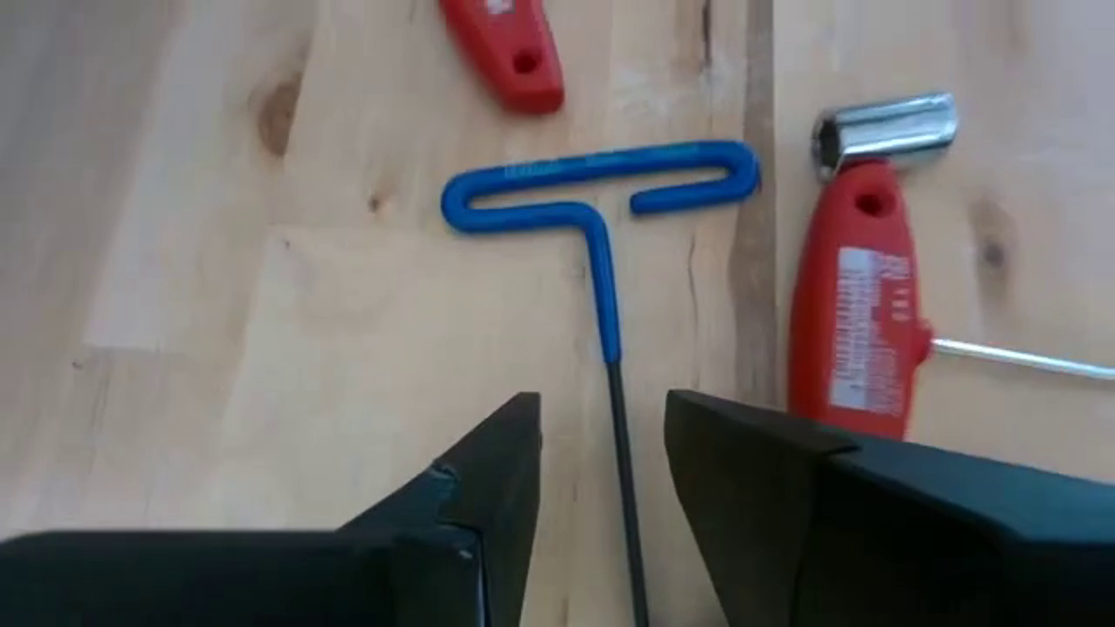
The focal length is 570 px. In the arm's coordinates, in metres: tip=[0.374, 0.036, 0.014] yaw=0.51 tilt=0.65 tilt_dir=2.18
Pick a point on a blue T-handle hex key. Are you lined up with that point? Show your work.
Blue T-handle hex key: pixel (603, 279)
Going straight down, the gripper lands at: (613, 428)
Error right in the picture ≈ -0.001 m
Error up in the picture ≈ 0.035 m
Picture right, in the arm's axes = (cos(yaw), sin(yaw)) = (cos(0.51), sin(0.51)) = (0.873, 0.488)
Picture up, in the arm's axes = (-sin(yaw), cos(yaw)) = (-0.488, 0.873)
Move = error right · picture right + error up · picture up = -0.001 · (0.873, 0.488) + 0.035 · (-0.488, 0.873) = (-0.018, 0.030) m
Target = tip + move = (0.374, 0.036) + (-0.018, 0.030) = (0.356, 0.066) m
Length of the move = √((-0.018)² + 0.030²) = 0.035 m
Lined up (within 0.02 m)? 0.035 ≥ 0.02, so no
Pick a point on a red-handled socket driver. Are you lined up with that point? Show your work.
Red-handled socket driver: pixel (852, 286)
Going straight down, the gripper lands at: (613, 428)
Error right in the picture ≈ 0.052 m
Error up in the picture ≈ 0.027 m
Picture right, in the arm's axes = (cos(yaw), sin(yaw)) = (cos(0.51), sin(0.51)) = (0.873, 0.488)
Picture up, in the arm's axes = (-sin(yaw), cos(yaw)) = (-0.488, 0.873)
Move = error right · picture right + error up · picture up = 0.052 · (0.873, 0.488) + 0.027 · (-0.488, 0.873) = (0.032, 0.049) m
Target = tip + move = (0.374, 0.036) + (0.032, 0.049) = (0.406, 0.085) m
Length of the move = √(0.032² + 0.049²) = 0.059 m
Lined up (within 0.02 m)? 0.059 ≥ 0.02, so no
